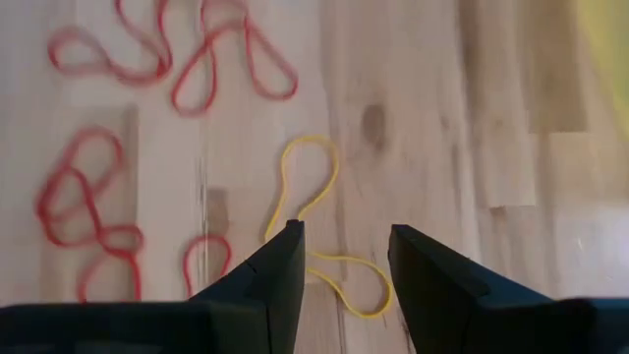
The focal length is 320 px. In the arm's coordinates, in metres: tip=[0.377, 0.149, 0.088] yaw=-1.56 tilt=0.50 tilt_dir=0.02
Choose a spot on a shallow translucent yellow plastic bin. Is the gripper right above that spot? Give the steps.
Shallow translucent yellow plastic bin: pixel (607, 34)
Going straight down, the gripper lands at: (337, 227)
Gap right in the picture: about 0.195 m
Gap up in the picture: about 0.138 m
Picture right, in the arm's axes = (cos(yaw), sin(yaw)) = (cos(-1.56), sin(-1.56)) = (0.011, -1.000)
Picture up, in the arm's axes = (-sin(yaw), cos(yaw)) = (1.000, 0.011)
Move = gap right * picture right + gap up * picture up = 0.195 * (0.011, -1.000) + 0.138 * (1.000, 0.011) = (0.140, -0.193) m
Target = tip + move = (0.377, 0.149) + (0.140, -0.193) = (0.517, -0.044) m
Distance to move = sqrt(0.140^2 + (-0.193)^2) = 0.238 m
Lined up (within 0.02 m)? 0.238 >= 0.02, so no
